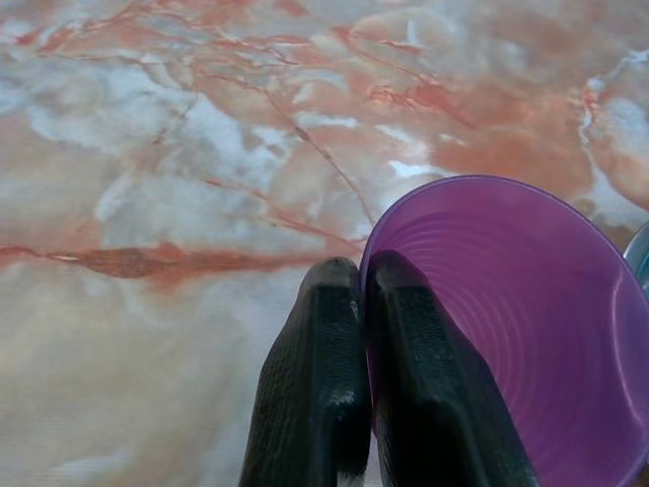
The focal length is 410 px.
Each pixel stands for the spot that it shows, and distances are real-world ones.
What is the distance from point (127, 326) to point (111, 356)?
1.4 cm

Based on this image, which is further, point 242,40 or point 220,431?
point 242,40

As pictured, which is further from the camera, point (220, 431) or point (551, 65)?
point (551, 65)

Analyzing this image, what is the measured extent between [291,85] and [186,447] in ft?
0.695

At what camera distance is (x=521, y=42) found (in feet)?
1.018

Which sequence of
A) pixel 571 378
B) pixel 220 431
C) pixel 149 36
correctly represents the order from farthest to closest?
pixel 149 36 → pixel 220 431 → pixel 571 378

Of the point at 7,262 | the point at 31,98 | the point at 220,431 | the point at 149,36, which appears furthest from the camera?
the point at 149,36

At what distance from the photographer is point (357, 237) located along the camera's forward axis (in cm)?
20.9

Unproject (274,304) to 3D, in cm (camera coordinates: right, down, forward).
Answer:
(-2.5, 2.9, 18.8)

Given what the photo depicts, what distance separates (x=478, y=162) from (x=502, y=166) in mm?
15

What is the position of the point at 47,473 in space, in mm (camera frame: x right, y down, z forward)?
(-103, 85, 148)

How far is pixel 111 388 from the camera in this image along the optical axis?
0.164 meters

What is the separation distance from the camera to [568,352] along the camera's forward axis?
111 mm

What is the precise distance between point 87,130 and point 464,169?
21.9 cm

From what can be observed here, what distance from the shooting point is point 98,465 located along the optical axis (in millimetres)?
150

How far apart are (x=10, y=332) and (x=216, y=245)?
93mm

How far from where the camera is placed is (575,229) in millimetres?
108

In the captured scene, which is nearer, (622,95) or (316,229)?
(316,229)

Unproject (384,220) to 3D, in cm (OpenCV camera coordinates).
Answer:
(1.5, -0.6, 11.3)

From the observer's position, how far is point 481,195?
116mm

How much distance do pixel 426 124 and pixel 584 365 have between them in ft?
0.603

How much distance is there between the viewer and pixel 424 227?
4.82 inches

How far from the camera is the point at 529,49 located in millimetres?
307
